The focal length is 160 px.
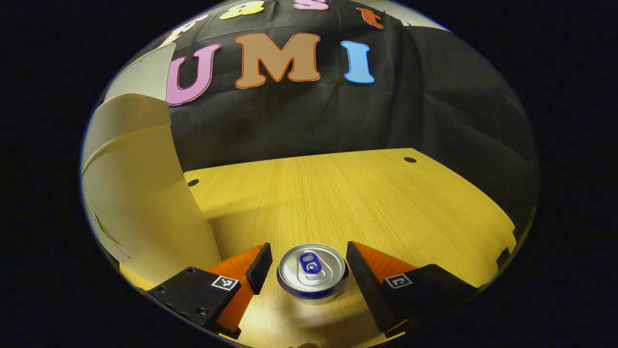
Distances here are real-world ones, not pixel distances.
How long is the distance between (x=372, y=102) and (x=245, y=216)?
64.8 centimetres

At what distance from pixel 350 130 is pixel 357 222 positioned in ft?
1.551

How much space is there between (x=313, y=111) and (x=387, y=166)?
359mm

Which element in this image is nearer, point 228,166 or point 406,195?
point 406,195

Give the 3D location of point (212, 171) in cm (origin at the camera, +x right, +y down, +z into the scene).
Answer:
(-37.8, -1.8, 51.5)

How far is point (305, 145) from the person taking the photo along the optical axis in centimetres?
61.3

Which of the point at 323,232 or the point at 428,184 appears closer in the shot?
the point at 323,232

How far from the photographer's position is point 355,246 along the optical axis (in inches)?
4.89

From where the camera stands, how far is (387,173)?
1.373 ft

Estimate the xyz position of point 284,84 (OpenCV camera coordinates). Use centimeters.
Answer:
(-9.1, -37.7, 46.2)

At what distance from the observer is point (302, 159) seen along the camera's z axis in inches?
21.87

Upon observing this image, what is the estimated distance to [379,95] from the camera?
0.518m

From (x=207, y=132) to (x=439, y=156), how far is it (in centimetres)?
101.6

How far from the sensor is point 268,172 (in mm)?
473

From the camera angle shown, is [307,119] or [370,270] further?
[307,119]

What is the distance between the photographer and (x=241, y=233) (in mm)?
248

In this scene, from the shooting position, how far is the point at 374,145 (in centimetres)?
64.8

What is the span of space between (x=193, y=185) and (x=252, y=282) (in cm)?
49.5

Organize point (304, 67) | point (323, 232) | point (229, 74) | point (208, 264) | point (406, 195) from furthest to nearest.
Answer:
point (304, 67)
point (229, 74)
point (406, 195)
point (323, 232)
point (208, 264)

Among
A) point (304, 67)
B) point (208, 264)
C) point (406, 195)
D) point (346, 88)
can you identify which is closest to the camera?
point (208, 264)

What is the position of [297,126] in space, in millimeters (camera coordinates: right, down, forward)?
(-46, -215, 563)

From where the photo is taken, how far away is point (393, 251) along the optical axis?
193mm

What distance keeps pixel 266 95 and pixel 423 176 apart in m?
0.622
